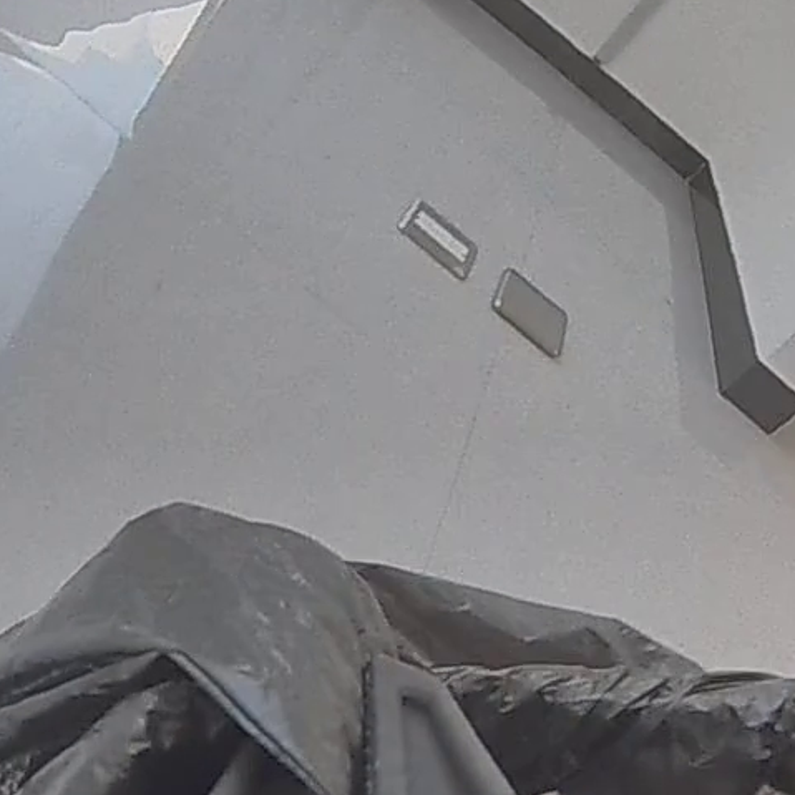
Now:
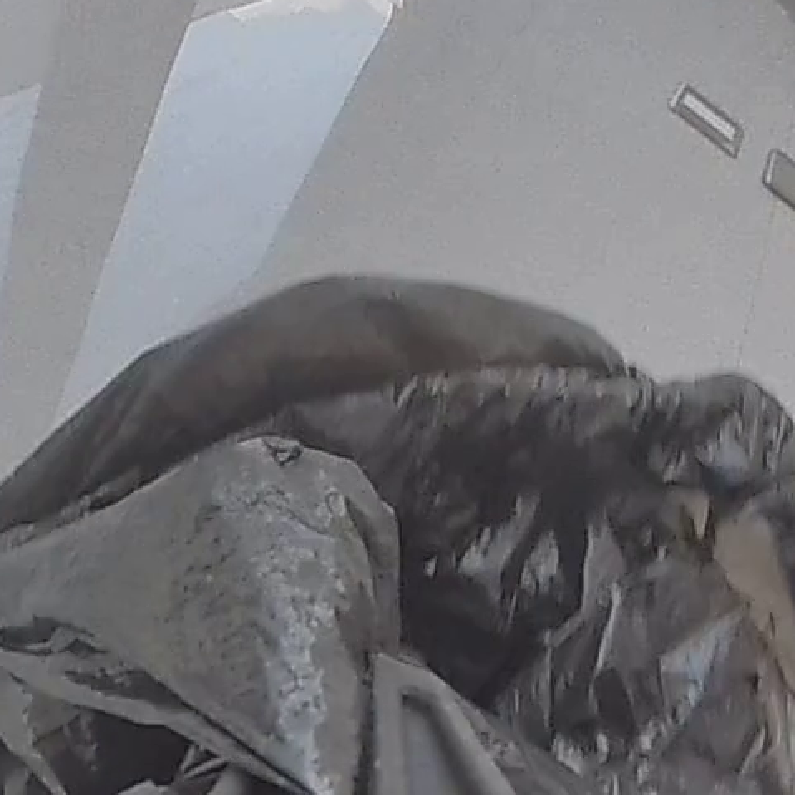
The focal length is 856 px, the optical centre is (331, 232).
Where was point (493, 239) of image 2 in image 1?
[181, 398]
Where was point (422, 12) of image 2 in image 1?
[140, 128]
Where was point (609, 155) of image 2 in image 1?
[327, 287]
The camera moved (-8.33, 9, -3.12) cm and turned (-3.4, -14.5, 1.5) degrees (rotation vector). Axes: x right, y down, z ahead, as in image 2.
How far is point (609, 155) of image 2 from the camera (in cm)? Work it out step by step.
Same point in image 1: (327, 287)
Lens distortion: too large to triangulate
Depth: about 93.9 cm
